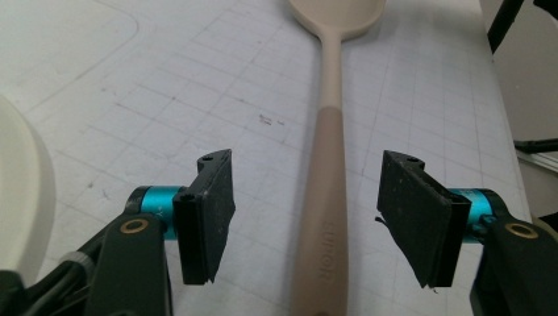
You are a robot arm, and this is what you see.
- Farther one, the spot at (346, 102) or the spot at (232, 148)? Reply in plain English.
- It's the spot at (346, 102).
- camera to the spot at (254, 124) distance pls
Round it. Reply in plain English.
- Around 17 cm.
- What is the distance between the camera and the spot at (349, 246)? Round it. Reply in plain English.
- 13 cm or so.
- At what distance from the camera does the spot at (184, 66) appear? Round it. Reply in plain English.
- Roughly 19 cm from the viewpoint.
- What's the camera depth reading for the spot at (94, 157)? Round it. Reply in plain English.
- The spot at (94, 157) sits about 14 cm away.
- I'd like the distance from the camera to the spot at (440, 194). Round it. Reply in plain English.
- About 7 cm from the camera.
